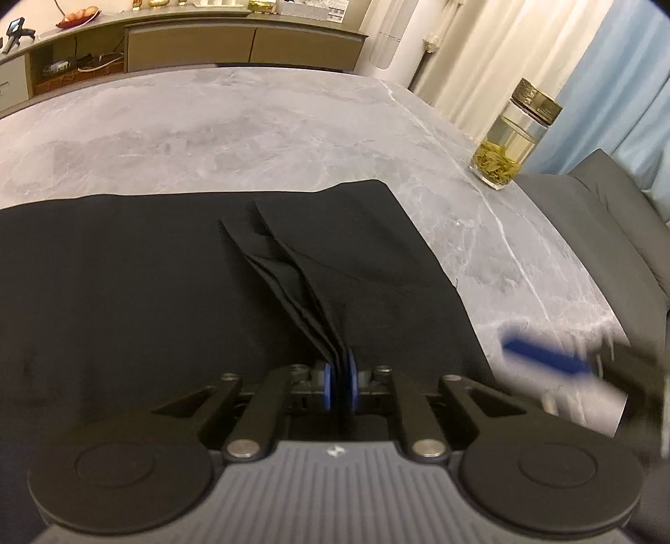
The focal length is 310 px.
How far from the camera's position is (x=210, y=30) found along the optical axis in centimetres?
90.1

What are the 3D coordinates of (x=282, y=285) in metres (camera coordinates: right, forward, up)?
(-0.032, 0.179, -0.001)

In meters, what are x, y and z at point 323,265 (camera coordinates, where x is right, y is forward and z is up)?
(-0.008, 0.199, 0.012)

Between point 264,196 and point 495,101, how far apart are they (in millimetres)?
1564

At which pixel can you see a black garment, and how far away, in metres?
[126, 293], 0.155 metres

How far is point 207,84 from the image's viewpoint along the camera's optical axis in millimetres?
328

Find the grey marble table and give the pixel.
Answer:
(293, 126)

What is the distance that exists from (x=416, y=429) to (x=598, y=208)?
117.6 centimetres

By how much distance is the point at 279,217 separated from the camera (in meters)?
0.221

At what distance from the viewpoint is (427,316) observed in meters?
0.197

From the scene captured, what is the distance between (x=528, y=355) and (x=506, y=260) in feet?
0.362

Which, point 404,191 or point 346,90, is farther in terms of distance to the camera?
point 346,90

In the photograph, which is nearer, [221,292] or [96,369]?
[96,369]

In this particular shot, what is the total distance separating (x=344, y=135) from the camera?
33.3 cm

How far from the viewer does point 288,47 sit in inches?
44.71

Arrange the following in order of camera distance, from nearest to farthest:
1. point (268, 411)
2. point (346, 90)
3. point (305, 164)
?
point (268, 411) < point (305, 164) < point (346, 90)

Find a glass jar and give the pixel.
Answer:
[511, 138]

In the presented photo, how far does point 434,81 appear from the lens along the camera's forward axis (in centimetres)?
145.7

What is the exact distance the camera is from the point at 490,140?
13.80 inches

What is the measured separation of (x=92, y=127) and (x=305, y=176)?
248 mm
